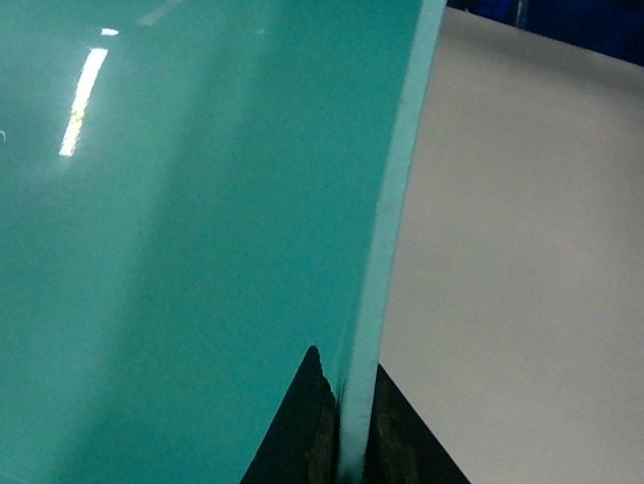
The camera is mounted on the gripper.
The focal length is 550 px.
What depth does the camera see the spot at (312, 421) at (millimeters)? approximately 76 mm
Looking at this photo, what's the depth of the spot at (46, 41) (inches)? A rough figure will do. approximately 8 in
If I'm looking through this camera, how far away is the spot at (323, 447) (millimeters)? approximately 73 mm
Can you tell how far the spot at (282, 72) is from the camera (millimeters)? approximately 194 mm
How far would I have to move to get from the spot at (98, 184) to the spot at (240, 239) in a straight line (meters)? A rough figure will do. approximately 0.06 m
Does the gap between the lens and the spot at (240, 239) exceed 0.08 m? yep
